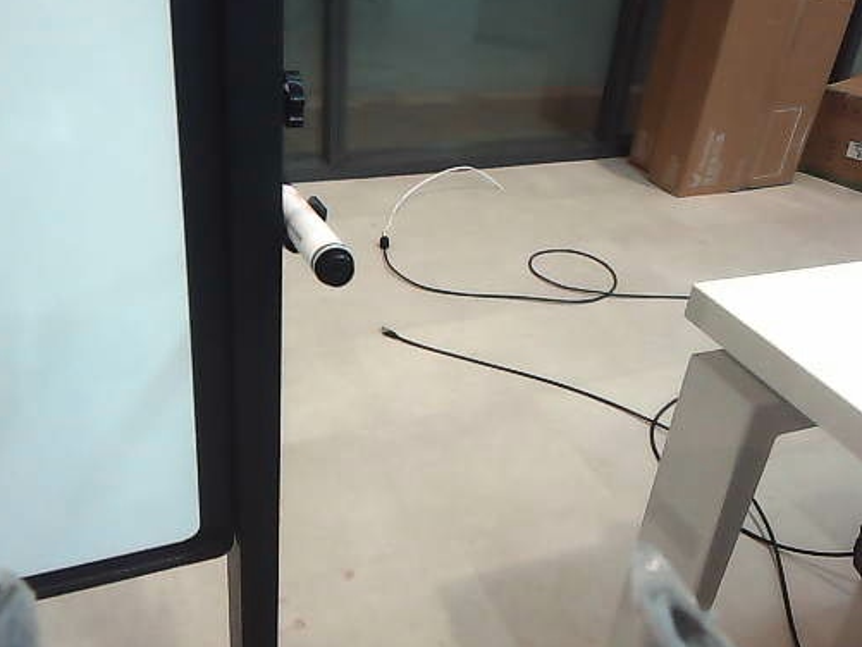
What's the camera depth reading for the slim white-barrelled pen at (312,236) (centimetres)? About 29.4 cm from the camera.
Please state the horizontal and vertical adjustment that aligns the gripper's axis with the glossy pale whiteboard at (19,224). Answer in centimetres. It's 13.6 cm to the left and 4.8 cm down.
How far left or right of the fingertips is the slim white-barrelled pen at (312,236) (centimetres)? That's 3.0 cm to the left.
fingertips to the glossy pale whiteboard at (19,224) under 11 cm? no
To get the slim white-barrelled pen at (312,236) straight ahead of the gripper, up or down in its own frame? It's down.
